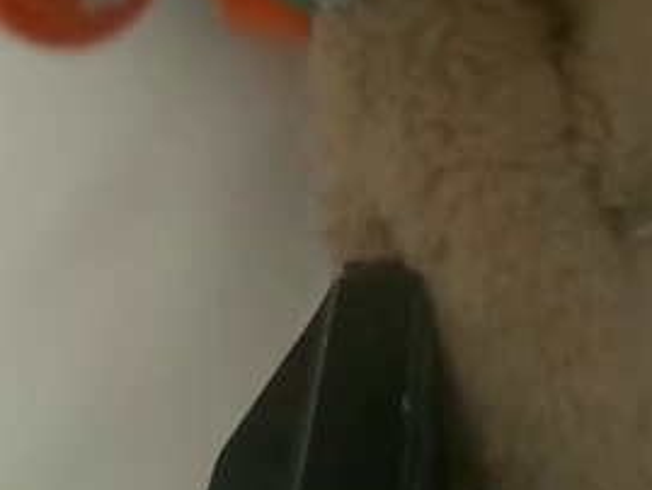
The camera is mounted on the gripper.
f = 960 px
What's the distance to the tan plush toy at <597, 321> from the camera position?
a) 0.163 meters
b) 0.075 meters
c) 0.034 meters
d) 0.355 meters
b
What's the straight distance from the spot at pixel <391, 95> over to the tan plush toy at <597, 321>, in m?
0.026 meters
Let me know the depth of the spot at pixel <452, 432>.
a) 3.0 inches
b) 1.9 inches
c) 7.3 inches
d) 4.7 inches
a
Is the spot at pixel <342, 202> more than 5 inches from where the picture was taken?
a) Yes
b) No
b
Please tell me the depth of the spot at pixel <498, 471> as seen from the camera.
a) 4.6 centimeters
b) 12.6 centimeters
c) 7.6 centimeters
c
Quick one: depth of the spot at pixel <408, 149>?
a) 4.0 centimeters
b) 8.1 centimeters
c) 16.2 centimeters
b
